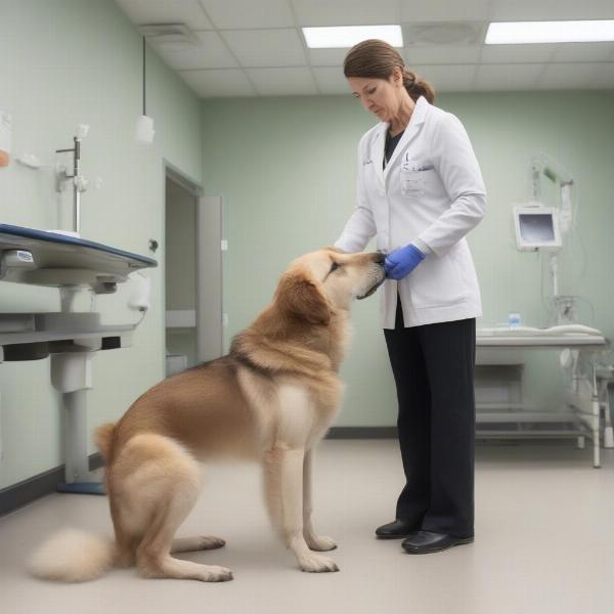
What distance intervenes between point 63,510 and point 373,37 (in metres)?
3.32

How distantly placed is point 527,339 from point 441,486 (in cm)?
191

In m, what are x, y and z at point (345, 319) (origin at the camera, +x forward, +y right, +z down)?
(2.26, 0.12, 0.04)

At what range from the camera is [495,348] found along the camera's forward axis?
13.8ft

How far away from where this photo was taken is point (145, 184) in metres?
4.63

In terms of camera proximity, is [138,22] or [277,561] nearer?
[277,561]

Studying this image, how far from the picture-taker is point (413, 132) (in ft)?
7.91

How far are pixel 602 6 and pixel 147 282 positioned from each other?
299 centimetres

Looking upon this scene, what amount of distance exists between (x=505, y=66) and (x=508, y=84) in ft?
1.31

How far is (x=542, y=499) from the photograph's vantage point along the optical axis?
3.23m

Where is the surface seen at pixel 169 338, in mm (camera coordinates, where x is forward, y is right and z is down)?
(6434, -1219, 276)

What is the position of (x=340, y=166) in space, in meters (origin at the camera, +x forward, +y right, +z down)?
(5.71, 0.26, -1.11)

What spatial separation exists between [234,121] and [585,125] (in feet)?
8.98

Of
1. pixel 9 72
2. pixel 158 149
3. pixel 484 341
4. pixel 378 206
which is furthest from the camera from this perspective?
pixel 158 149

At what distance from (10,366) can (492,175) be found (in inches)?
154

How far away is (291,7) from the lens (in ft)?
13.6

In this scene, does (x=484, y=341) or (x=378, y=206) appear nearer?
(x=378, y=206)

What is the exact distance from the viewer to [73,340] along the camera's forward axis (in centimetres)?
296

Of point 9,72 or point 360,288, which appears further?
point 9,72

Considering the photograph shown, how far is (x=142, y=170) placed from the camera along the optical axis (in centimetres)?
457

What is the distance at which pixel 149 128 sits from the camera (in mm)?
4262

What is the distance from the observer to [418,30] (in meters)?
4.48

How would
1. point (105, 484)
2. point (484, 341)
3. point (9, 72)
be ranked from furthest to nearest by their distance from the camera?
1. point (484, 341)
2. point (9, 72)
3. point (105, 484)
